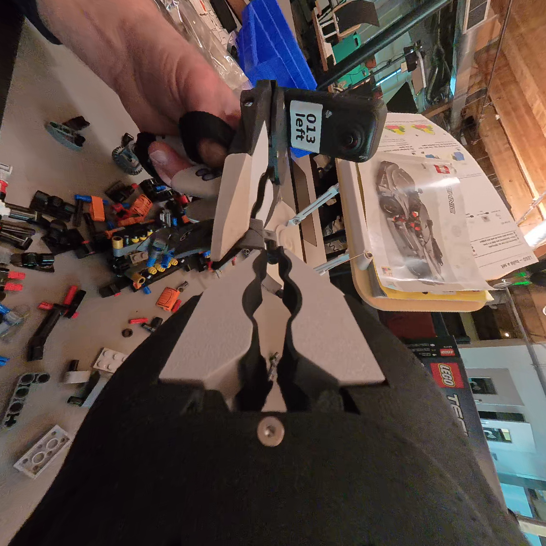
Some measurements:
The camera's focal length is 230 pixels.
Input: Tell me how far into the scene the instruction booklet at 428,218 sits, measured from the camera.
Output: Seen from the camera, the instruction booklet at 428,218 lies at a depth of 38.5 centimeters.
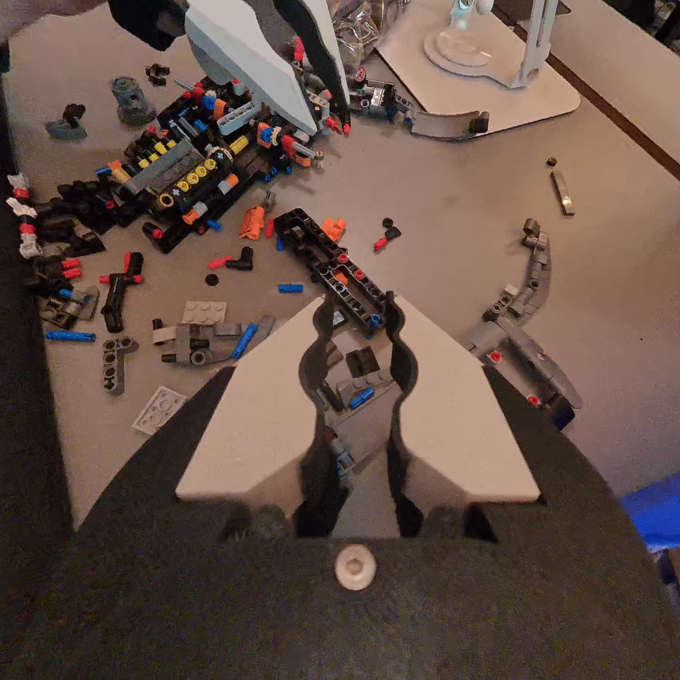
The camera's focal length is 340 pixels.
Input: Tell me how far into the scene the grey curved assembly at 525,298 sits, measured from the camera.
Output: Seen from the camera, the grey curved assembly at 525,298 lies at a depth of 22.3 centimeters.
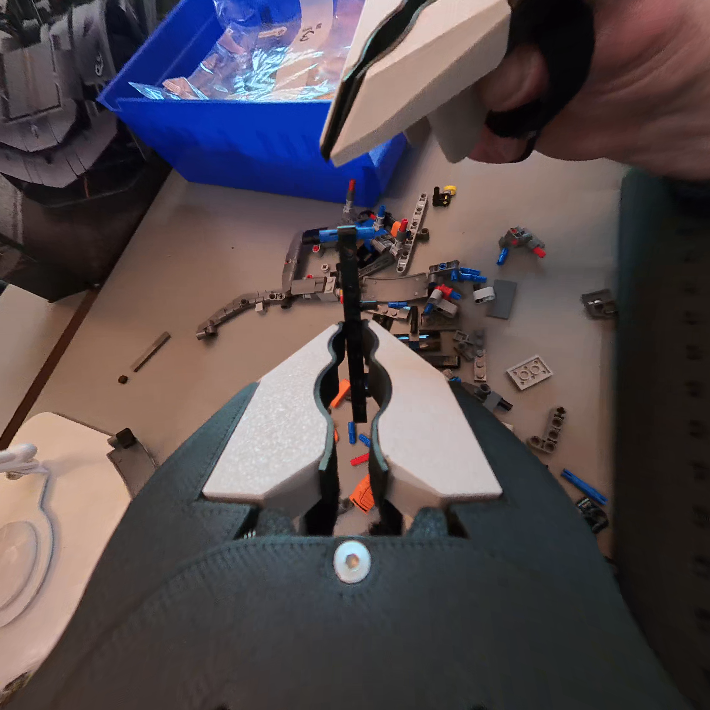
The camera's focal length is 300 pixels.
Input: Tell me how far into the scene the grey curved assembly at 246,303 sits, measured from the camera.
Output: Seen from the camera, the grey curved assembly at 246,303 lies at a depth of 28.0 centimeters.
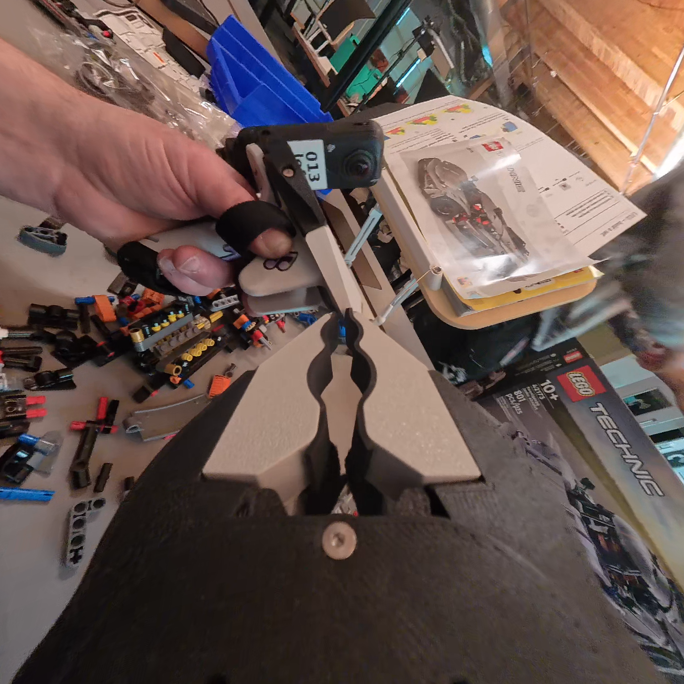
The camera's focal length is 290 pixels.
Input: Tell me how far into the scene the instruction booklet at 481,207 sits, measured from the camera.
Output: Seen from the camera, the instruction booklet at 481,207 lies at a depth of 39.2 centimeters.
